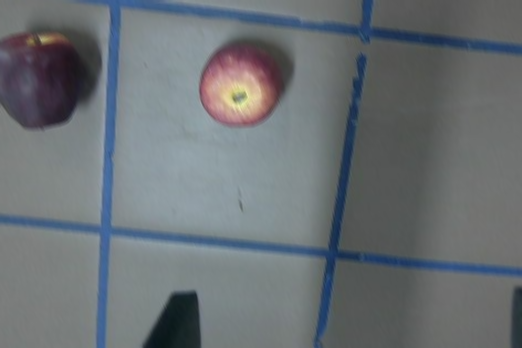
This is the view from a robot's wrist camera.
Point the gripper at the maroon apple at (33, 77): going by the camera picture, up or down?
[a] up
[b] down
a
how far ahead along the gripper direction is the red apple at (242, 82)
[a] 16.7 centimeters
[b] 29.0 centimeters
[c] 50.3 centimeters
b
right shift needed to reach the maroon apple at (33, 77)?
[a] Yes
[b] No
b
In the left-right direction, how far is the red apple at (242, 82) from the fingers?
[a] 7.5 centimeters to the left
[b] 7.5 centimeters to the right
a
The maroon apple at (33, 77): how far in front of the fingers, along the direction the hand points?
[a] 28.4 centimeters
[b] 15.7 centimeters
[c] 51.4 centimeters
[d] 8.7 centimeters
a
